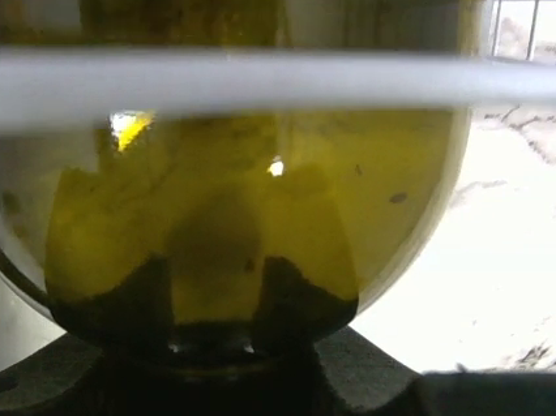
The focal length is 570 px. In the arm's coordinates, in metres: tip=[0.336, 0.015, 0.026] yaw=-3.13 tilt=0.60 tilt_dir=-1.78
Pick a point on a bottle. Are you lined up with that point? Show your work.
Bottle: at (205, 235)
Going straight down, the gripper lands at: (224, 277)
Gap right in the picture: about -0.010 m
Gap up in the picture: about 0.035 m
Picture right, in the arm's axes = (cos(yaw), sin(yaw)) = (cos(-3.13), sin(-3.13)) = (-1.000, -0.012)
Picture up, in the arm's axes = (-sin(yaw), cos(yaw)) = (0.012, -1.000)
Move = gap right * picture right + gap up * picture up = -0.010 * (-1.000, -0.012) + 0.035 * (0.012, -1.000) = (0.010, -0.035) m
New position = tip + move = (0.336, 0.015) + (0.010, -0.035) = (0.346, -0.020) m
Length of the move = sqrt(0.010^2 + (-0.035)^2) = 0.036 m
Lined up (within 0.02 m)? 0.036 >= 0.02, so no
